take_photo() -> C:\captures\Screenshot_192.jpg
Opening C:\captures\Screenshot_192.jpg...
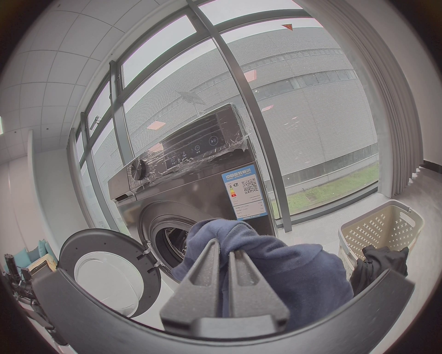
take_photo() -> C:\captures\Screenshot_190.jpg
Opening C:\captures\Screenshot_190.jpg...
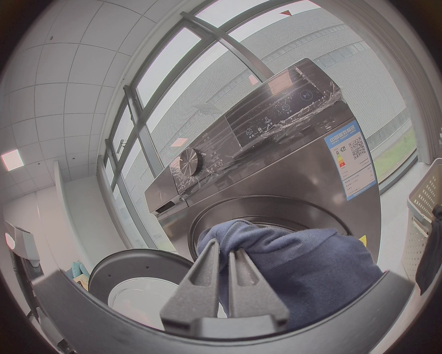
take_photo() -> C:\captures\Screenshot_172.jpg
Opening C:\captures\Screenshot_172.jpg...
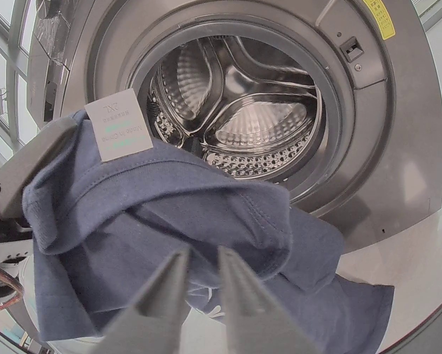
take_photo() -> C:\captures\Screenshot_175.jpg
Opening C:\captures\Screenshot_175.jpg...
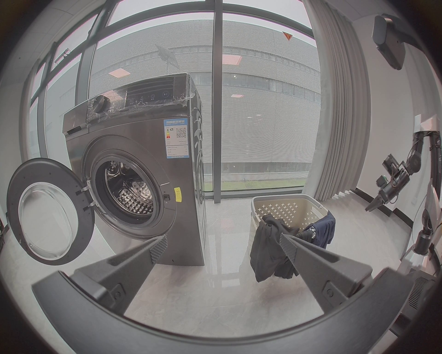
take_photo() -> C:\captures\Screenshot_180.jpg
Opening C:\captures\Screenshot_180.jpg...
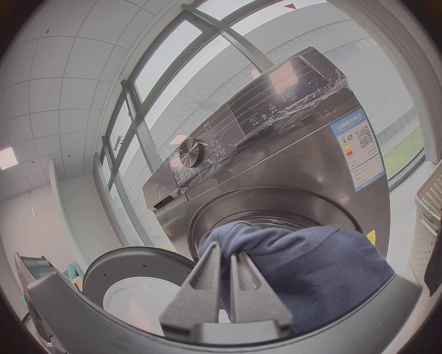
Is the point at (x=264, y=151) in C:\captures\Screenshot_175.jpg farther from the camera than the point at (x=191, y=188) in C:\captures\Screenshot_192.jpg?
Yes

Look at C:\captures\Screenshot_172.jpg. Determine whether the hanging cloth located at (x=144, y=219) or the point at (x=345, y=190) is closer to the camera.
hanging cloth located at (x=144, y=219)

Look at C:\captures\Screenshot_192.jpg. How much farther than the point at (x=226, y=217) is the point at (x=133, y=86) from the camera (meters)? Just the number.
0.832

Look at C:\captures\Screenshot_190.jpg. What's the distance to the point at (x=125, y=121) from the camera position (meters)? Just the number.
1.720

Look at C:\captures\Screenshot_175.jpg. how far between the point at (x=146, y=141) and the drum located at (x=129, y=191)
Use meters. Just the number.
0.525

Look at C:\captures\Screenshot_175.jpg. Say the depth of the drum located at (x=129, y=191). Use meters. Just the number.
0.632

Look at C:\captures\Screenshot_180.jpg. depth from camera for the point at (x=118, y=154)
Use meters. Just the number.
1.979

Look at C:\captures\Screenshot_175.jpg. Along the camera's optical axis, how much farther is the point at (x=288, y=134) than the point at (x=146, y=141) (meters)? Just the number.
0.799

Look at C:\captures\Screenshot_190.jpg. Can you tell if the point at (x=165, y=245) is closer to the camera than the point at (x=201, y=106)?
No

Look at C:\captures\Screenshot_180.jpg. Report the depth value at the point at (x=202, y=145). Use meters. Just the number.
0.230

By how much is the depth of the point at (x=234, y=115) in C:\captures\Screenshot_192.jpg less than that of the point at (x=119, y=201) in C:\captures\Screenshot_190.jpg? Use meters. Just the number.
2.133

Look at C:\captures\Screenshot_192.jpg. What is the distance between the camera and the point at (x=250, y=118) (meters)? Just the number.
0.802

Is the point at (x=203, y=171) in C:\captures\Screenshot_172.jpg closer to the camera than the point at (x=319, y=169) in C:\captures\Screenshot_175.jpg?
Yes

